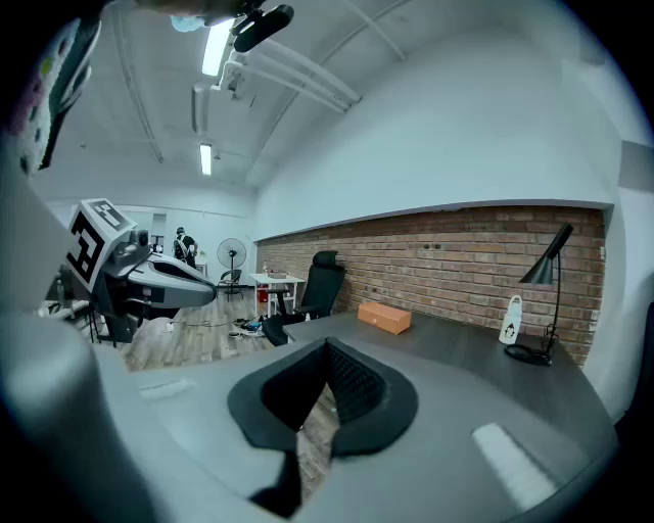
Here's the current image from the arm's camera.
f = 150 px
> does point (x=367, y=140) sit closer to the lens than point (x=248, y=221) does
yes
> What's the camera-distance offset of point (x=273, y=192) beyond the box at (x=385, y=319)? [m]
If something is missing from the image, reply "n/a".
2.23 metres
